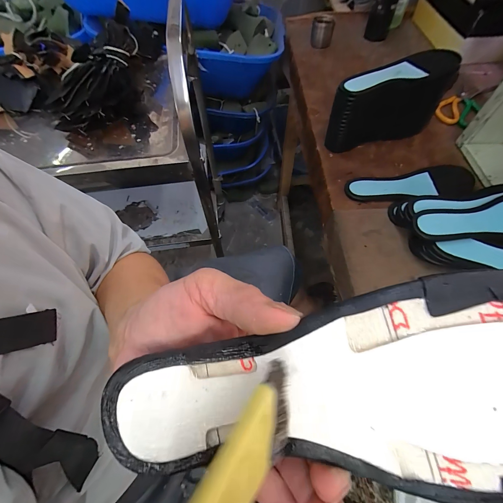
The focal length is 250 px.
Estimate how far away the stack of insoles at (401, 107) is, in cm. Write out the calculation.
Edge pixels: (328, 125), (457, 78)
Actual size ≈ 27.7 cm
Size in the image = √((457 - 328)² + (125 - 78)²) = 137 px
Depth = focal length · actual size / size in the image = 250 · 27.7 / 137 = 50.5 cm
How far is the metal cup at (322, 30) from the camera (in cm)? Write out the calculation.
Edge pixels: (324, 14), (319, 49)
Actual size ≈ 10.0 cm
Size in the image = √((324 - 319)² + (49 - 14)²) = 35 px
Depth = focal length · actual size / size in the image = 250 · 10.0 / 35 = 71.4 cm
